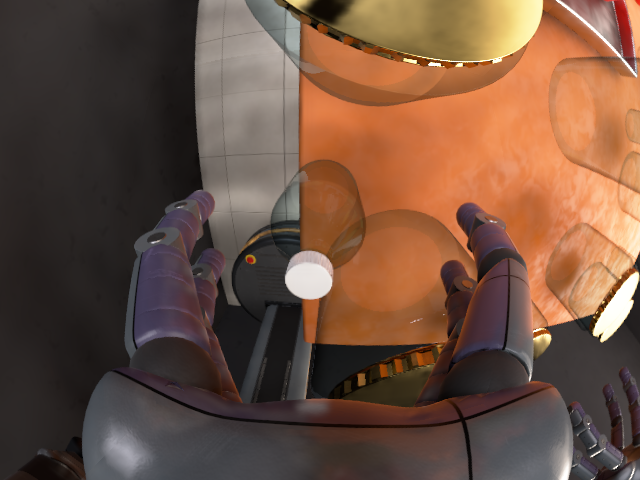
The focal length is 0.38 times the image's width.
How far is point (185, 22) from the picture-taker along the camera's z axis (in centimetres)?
65.3

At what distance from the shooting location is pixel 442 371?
8.1cm

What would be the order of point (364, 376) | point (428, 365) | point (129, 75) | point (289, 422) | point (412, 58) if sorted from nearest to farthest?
point (289, 422)
point (412, 58)
point (428, 365)
point (364, 376)
point (129, 75)

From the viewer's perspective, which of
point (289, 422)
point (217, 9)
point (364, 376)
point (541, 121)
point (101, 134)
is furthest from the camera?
point (217, 9)

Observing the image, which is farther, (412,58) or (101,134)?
(101,134)

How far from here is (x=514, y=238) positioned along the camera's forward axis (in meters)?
0.372

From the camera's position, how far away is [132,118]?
0.576 m

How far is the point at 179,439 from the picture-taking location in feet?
0.071

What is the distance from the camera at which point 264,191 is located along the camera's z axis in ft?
3.773

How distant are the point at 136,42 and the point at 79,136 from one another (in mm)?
407

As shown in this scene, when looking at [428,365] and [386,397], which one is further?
[386,397]

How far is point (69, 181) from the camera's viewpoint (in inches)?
14.88

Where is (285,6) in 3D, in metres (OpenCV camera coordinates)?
(-0.020, -0.139, 0.095)

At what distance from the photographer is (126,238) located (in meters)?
0.637

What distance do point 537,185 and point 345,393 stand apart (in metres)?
0.473

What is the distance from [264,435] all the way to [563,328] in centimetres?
236.6

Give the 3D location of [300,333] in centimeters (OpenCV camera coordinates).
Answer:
(-8.3, 39.9, 98.0)

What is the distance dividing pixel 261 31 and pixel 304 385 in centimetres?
147.6

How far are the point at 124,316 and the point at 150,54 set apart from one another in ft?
3.120

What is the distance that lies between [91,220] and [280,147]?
82.8 cm

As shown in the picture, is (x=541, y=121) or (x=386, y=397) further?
(x=541, y=121)

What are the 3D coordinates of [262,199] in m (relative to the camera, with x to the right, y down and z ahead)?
(-0.286, -0.202, 1.171)

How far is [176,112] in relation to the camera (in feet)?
2.680
